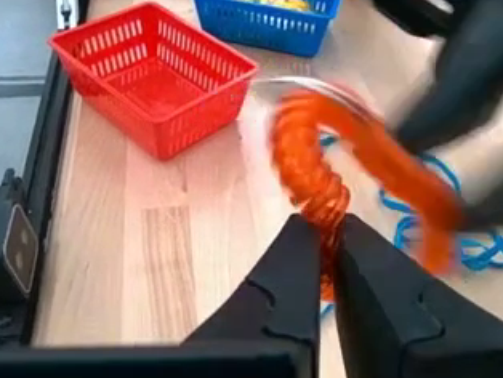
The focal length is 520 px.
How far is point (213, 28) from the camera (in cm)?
55.0
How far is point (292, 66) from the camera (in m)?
0.539
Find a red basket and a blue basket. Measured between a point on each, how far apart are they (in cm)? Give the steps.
Red basket: at (159, 77), depth ≈ 50.4 cm
Blue basket: at (244, 23), depth ≈ 53.6 cm
Gap in the image plane ≈ 10.1 cm
Depth gap = 53.6 − 50.4 = 3.2 cm
Total distance = √(gap in the image plane² + depth gap²) = √(10.1² + 3.2²) = 10.6 cm
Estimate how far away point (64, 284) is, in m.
0.336
